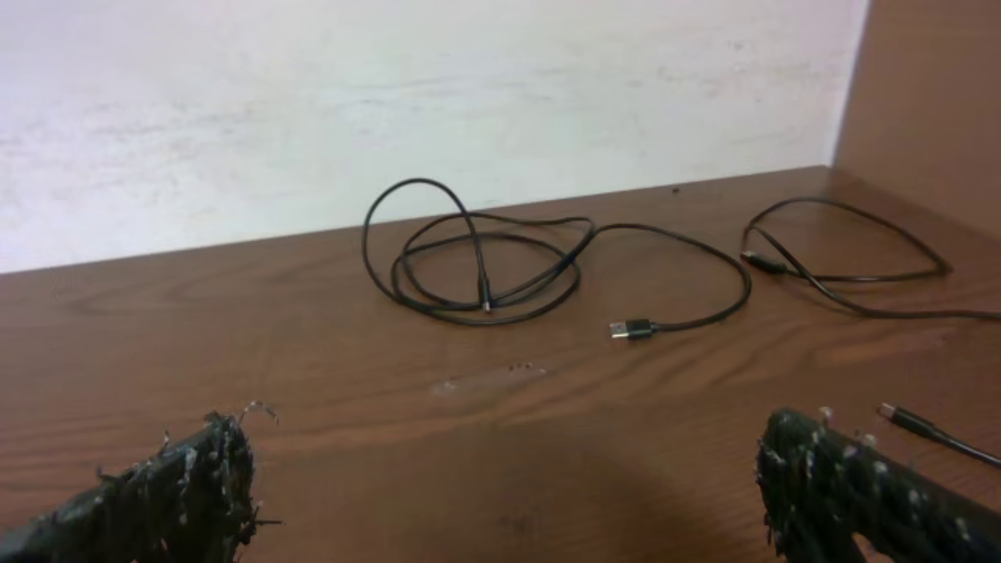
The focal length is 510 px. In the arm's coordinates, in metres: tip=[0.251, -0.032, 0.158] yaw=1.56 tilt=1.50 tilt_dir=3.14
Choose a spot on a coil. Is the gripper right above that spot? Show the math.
Coil: at (487, 257)
Where the gripper would land: below the picture
Offset right in the picture ≈ -0.024 m
Offset up in the picture ≈ 0.400 m
Picture right, in the arm's axes = (cos(yaw), sin(yaw)) = (cos(1.56), sin(1.56)) = (0.011, 1.000)
Picture up, in the arm's axes = (-sin(yaw), cos(yaw)) = (-1.000, 0.011)
Move = offset right × picture right + offset up × picture up = -0.024 × (0.011, 1.000) + 0.400 × (-1.000, 0.011) = (-0.400, -0.020) m
Target = tip + move = (0.251, -0.032) + (-0.400, -0.020) = (-0.149, -0.052) m
Length of the move = √((-0.400)² + (-0.020)²) = 0.400 m
Lined up (within 0.02 m)? 0.400 ≥ 0.02, so no
